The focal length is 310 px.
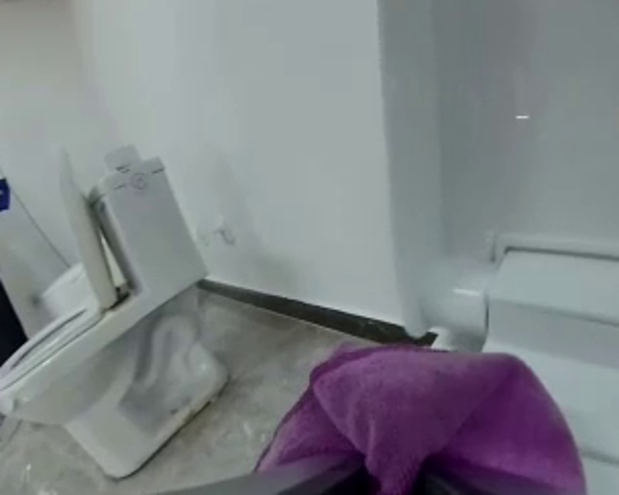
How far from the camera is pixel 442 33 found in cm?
15.0

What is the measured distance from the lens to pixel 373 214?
73.9 centimetres

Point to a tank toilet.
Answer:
[119,300]

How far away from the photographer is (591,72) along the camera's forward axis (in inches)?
4.10

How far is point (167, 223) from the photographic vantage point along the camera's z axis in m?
0.815

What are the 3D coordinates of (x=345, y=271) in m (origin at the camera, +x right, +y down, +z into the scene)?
(0.103, 0.071, 0.907)

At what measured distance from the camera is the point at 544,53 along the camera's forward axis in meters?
0.118

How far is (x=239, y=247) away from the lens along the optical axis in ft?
4.314

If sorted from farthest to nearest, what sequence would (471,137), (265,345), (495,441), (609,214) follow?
(265,345) → (471,137) → (609,214) → (495,441)

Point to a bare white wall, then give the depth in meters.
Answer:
(245,86), 0.883 meters

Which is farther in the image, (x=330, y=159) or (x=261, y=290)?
(x=261, y=290)

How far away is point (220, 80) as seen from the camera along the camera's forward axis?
0.952m

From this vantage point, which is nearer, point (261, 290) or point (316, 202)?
point (316, 202)

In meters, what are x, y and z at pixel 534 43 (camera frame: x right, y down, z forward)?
(0.106, -0.112, 0.121)

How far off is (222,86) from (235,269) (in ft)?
2.556

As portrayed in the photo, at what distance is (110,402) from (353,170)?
0.893 metres

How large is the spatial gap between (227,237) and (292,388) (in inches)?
28.44

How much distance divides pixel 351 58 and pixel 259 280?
3.045 ft

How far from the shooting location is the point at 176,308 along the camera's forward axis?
0.953 m
